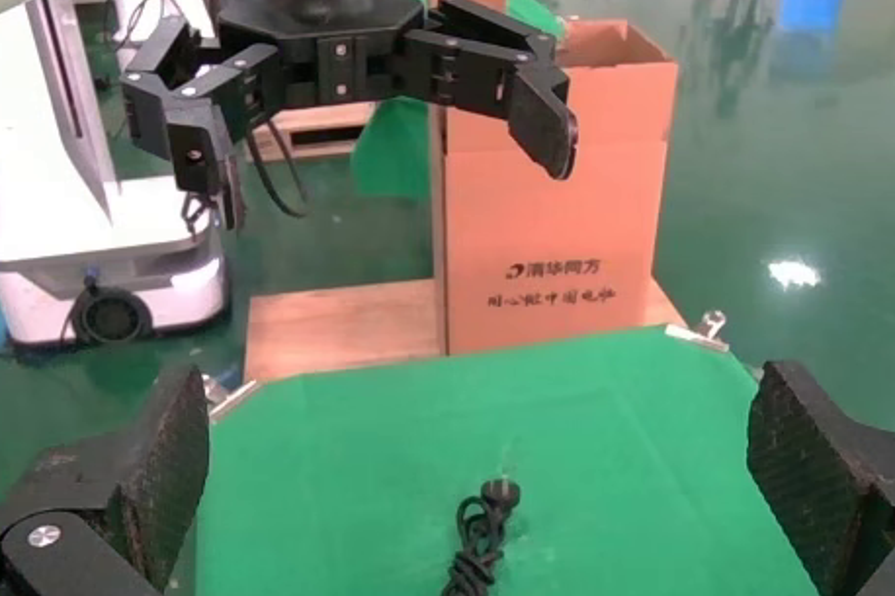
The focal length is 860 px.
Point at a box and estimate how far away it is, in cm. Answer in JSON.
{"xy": [542, 239], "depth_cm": 147.0}
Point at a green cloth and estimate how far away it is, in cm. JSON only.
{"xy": [651, 593], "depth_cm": 67.6}
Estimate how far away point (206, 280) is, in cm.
203.1
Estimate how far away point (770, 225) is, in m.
2.050
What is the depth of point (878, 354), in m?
1.622
